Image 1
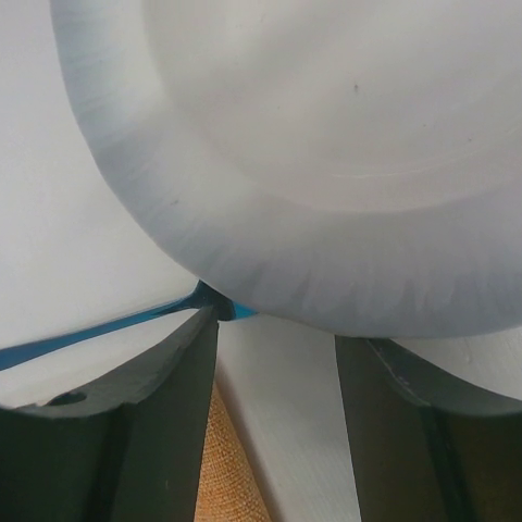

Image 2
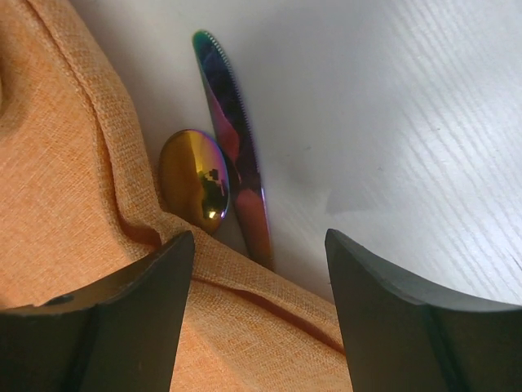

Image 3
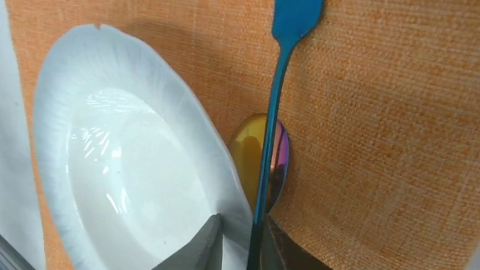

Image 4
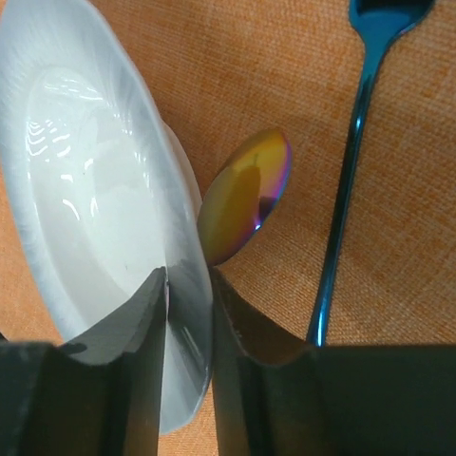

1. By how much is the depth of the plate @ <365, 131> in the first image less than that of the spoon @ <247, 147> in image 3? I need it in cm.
2.3 centimeters
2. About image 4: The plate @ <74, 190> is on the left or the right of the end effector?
left
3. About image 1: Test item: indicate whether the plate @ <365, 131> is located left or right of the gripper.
right
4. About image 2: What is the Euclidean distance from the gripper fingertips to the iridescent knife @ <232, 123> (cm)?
5.5 centimeters
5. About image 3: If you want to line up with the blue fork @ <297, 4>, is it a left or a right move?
right
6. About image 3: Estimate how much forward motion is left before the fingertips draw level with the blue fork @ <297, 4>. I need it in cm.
5.4 centimeters
